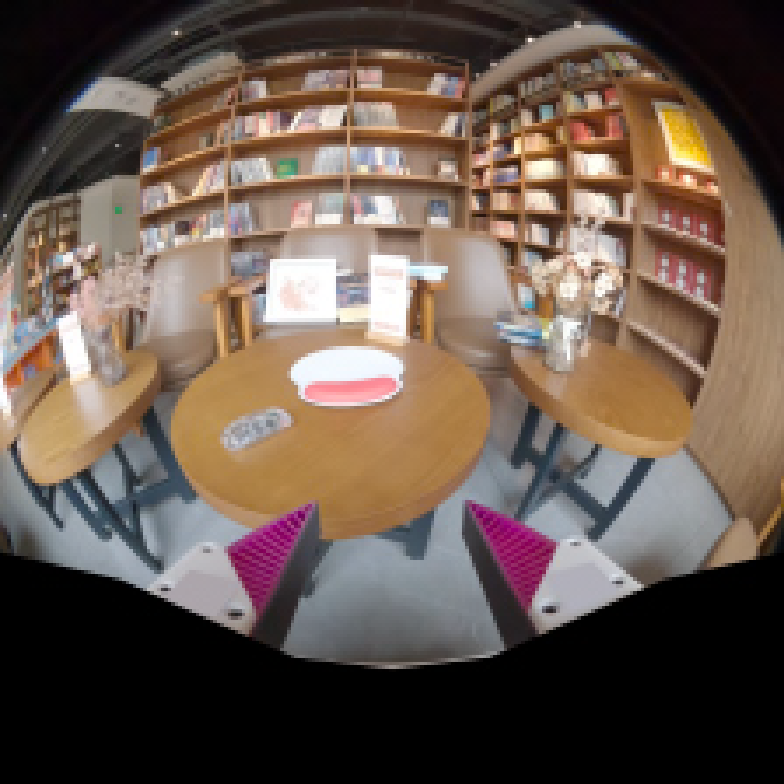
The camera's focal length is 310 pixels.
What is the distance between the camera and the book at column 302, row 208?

78.1 inches

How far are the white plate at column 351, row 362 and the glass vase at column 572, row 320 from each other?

20.5 inches

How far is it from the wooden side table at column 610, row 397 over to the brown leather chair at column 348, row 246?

46.6 inches

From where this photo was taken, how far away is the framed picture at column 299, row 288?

47.2 inches

